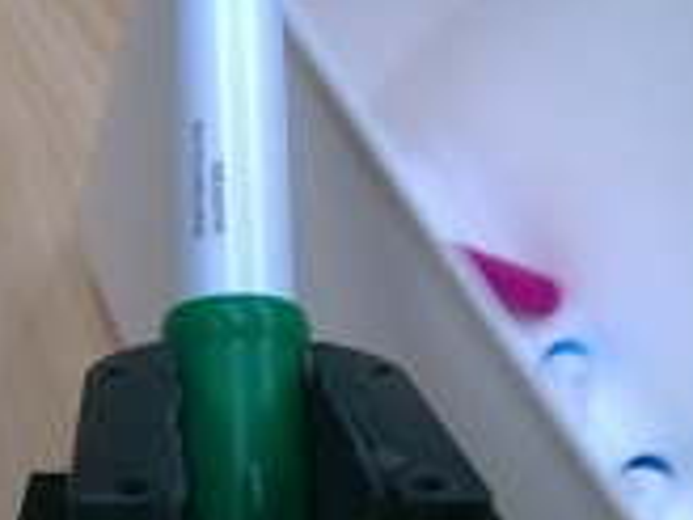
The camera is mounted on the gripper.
Depth reading at the green marker at pixel (238, 378), in cm? Answer in JSON.
Answer: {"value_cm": 10}
Which of the spot at pixel (61, 23) and the spot at pixel (107, 217) is the camera farther from? Answer in JSON.
Answer: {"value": "spot at pixel (61, 23)"}
Check: the spot at pixel (564, 158) nearer than 80 cm to camera? Answer in JSON.
Answer: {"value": true}
